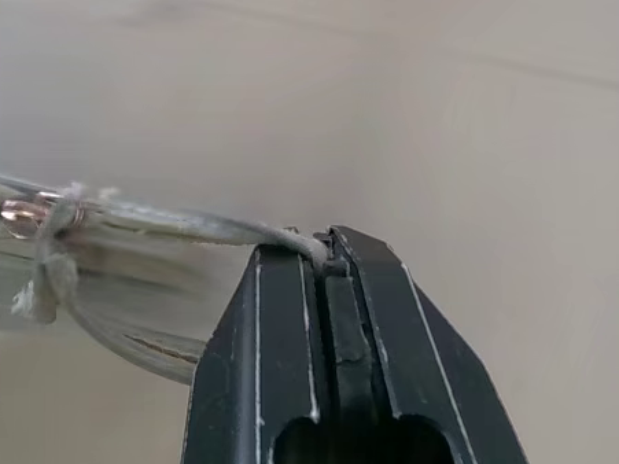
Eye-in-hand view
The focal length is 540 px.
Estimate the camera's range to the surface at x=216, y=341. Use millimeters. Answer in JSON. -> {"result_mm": 66}
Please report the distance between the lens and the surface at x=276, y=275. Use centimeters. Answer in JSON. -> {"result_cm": 8}
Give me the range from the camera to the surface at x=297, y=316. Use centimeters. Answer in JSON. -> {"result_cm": 7}
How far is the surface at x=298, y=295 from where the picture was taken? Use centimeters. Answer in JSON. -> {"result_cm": 7}
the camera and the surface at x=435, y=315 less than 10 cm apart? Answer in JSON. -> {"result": true}
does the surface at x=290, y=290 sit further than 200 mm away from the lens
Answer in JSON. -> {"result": false}
